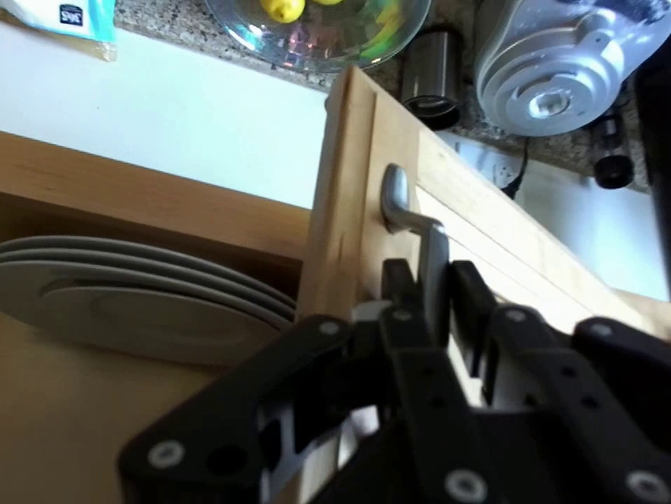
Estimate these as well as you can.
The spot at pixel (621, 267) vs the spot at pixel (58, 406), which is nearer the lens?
The spot at pixel (58, 406)
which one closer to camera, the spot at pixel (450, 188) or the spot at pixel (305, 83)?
The spot at pixel (450, 188)
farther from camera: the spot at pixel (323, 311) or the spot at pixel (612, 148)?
The spot at pixel (612, 148)
